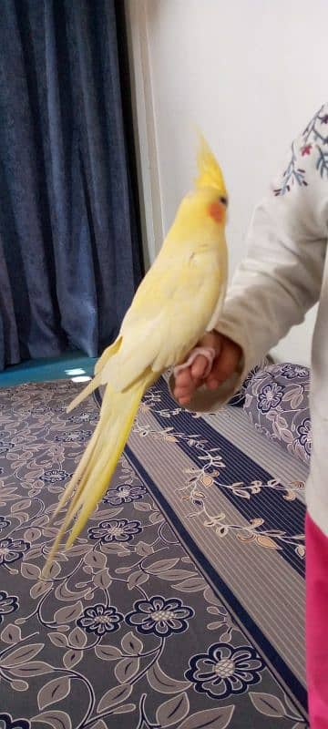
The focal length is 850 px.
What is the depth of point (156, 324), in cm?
56.7
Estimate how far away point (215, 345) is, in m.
0.579
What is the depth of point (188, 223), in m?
0.582
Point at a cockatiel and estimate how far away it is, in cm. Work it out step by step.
Pixel: (154, 333)
Edge pixels: (45, 570), (220, 169)
Size in the image = √((220 − 45)² + (570 − 169)²) = 438 px
True size ≈ 29.5 cm
Depth = focal length × true size ÷ size in the image = 850 × 29.5 ÷ 438 = 57.2 cm
